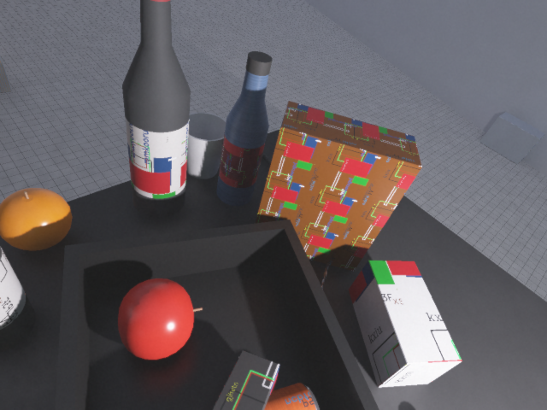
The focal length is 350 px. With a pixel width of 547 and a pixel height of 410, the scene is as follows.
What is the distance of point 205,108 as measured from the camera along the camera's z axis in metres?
2.18

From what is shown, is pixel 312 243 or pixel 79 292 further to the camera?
pixel 312 243

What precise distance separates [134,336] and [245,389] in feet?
0.38

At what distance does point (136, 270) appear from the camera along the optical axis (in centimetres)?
41.6

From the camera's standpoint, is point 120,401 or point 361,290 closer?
point 120,401

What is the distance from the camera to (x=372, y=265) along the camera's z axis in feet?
1.45

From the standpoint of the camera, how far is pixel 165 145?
43.0 centimetres

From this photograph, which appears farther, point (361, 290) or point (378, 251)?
point (378, 251)

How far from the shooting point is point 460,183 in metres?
2.20

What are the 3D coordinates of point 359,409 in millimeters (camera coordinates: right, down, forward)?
(80, 190, 327)

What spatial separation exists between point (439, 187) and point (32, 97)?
2.35 metres

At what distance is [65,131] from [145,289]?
1.74 metres

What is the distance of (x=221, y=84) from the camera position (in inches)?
95.42

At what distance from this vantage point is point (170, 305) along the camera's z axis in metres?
0.34

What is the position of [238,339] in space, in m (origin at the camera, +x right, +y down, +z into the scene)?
(-0.041, 0.157, 0.412)

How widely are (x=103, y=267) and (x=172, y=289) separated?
0.317 ft

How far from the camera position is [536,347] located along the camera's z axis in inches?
19.62
